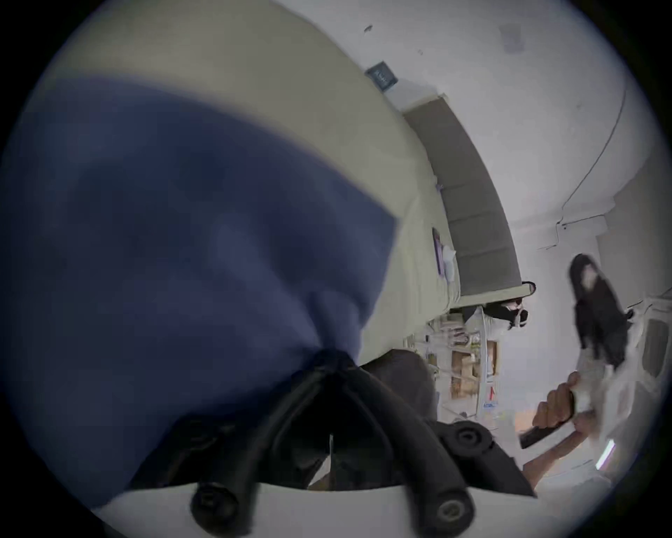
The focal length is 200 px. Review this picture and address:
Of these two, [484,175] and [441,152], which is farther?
[441,152]

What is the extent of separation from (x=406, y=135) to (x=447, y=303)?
2.116 ft

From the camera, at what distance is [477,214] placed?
0.688 metres

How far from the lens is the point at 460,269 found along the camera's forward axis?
0.724m

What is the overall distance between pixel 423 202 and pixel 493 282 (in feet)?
1.567

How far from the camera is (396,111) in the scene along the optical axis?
750 millimetres

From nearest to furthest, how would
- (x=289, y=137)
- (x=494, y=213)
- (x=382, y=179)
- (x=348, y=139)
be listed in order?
(x=289, y=137) → (x=348, y=139) → (x=382, y=179) → (x=494, y=213)

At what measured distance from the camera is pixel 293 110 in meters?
0.155

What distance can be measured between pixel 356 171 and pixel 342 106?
135 millimetres

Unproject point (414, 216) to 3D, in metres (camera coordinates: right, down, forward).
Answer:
(0.174, -0.119, 0.412)

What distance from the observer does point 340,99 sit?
0.806 ft

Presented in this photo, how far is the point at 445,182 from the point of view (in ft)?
2.522

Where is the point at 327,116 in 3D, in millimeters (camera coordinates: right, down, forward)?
(-11, -194, 202)

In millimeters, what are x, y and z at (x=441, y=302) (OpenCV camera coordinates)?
(318, 98, 541)

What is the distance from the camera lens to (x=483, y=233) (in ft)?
2.207

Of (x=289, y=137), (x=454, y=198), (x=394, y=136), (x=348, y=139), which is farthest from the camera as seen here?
(x=454, y=198)

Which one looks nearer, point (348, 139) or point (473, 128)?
point (348, 139)

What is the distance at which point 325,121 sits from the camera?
19.8cm

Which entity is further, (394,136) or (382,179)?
(394,136)

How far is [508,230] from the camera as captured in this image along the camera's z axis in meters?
0.609

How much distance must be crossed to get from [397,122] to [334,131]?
599mm

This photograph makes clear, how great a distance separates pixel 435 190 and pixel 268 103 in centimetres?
76.8

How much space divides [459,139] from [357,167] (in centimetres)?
92.1
